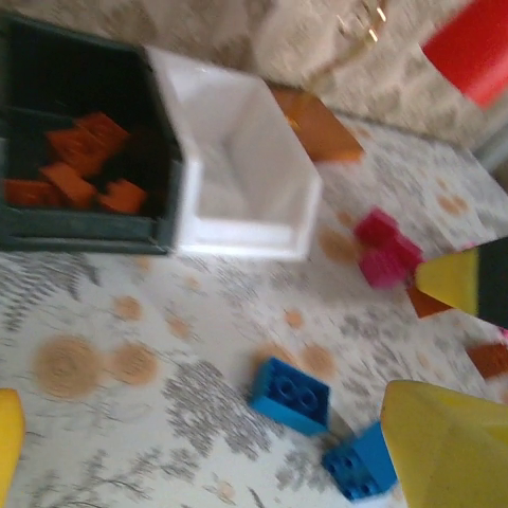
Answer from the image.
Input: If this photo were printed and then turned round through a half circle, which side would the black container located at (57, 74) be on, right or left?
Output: right
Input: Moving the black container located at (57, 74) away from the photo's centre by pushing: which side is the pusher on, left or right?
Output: right
